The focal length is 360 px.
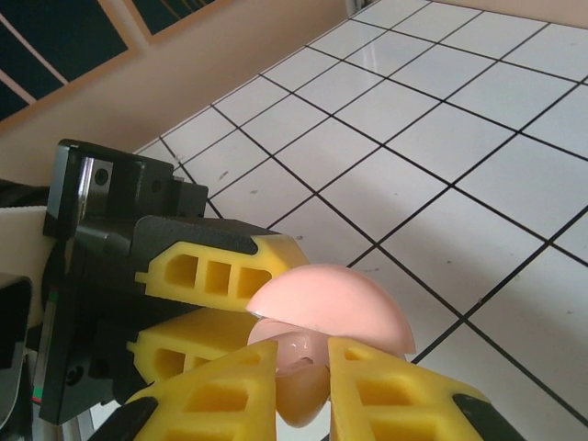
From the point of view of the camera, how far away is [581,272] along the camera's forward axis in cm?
27.7

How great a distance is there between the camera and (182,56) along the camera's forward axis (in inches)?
24.04

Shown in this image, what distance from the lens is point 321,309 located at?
9.4 cm

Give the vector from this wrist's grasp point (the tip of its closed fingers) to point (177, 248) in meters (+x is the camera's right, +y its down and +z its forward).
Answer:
(-0.039, -0.027, 0.022)

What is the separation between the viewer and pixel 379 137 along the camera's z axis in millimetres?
438

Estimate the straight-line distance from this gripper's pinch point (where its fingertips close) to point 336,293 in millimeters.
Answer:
19

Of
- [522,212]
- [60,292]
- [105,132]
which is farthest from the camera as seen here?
[105,132]

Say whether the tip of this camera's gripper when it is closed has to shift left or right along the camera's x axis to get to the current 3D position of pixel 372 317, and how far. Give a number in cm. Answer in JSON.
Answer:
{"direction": "right", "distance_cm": 1.8}

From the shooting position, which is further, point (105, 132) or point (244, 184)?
point (105, 132)

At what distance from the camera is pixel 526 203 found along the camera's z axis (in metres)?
0.326

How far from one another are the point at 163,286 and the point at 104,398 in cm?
5.8

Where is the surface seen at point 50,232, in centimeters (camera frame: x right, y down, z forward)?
(-8.2, 0.3, 12.2)

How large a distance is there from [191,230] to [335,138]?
373 mm

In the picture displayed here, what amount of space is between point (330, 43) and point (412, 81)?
0.668 feet

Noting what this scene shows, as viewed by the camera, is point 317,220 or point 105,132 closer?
point 317,220

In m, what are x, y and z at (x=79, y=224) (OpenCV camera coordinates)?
(-0.070, 0.000, 0.117)

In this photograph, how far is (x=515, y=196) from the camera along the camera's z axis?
334 mm

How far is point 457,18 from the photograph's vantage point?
21.72 inches

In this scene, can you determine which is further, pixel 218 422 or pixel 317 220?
pixel 317 220

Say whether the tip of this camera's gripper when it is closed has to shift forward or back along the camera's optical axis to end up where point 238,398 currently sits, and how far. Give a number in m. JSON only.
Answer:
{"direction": "back", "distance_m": 0.023}

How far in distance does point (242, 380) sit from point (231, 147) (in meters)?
0.473

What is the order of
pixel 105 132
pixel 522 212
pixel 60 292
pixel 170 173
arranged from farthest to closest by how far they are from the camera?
1. pixel 105 132
2. pixel 522 212
3. pixel 170 173
4. pixel 60 292

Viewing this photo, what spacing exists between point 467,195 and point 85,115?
0.571 m

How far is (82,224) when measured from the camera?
11.7 cm

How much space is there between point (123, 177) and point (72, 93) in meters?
0.534

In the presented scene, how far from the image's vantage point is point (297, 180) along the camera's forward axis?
1.419 ft

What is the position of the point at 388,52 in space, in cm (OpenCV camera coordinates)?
(14.4, -26.1, 54.9)
